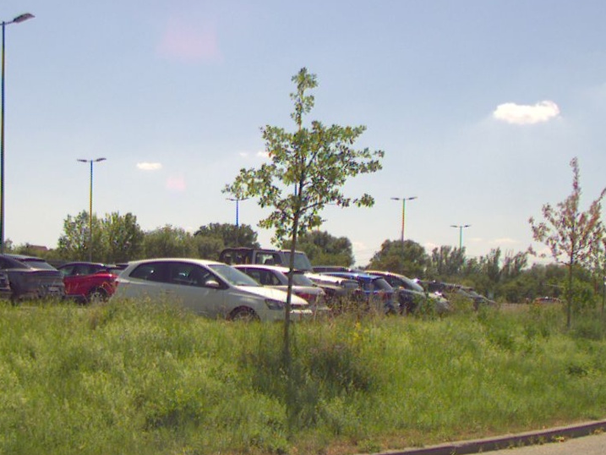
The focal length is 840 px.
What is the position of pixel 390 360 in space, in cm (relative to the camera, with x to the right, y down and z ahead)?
(114, 173, 1156)

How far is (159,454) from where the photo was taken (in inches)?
284

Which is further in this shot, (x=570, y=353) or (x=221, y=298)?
(x=570, y=353)

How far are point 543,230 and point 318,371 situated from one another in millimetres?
15293

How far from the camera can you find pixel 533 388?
477 inches

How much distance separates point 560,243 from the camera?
79.2ft

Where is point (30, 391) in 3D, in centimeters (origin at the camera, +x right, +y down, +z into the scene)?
(-280, 161, 826)

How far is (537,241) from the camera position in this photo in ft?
79.7

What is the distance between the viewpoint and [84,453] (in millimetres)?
7093

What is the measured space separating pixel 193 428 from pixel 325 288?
32.4 feet

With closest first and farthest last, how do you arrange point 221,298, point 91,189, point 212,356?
point 212,356 → point 221,298 → point 91,189

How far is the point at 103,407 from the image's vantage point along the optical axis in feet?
26.7

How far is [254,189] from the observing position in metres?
11.8

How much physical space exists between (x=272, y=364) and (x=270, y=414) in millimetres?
1879

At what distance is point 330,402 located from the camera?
9.23m

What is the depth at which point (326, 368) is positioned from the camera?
10797 mm

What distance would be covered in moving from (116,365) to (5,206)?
22514 millimetres

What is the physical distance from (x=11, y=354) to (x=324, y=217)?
464cm

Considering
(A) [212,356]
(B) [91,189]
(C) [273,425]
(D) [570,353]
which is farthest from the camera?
(B) [91,189]

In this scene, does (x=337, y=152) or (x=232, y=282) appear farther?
(x=232, y=282)

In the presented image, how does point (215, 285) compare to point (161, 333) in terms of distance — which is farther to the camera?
point (215, 285)

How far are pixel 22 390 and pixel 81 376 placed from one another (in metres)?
0.91

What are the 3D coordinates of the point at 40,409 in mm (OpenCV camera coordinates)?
(-2563, 1702, 7843)
